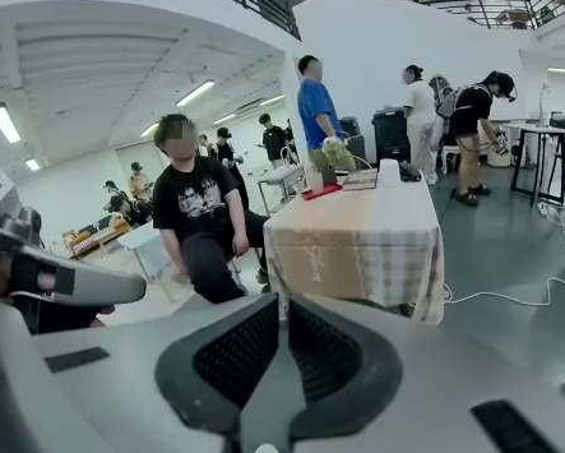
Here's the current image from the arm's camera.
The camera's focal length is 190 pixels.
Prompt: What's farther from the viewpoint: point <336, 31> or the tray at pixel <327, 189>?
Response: Point <336, 31>.

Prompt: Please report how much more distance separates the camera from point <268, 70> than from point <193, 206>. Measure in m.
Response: 2.08 m.

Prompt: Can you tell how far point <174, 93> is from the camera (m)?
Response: 2.96 m.

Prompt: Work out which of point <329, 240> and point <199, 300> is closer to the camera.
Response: Point <329, 240>.

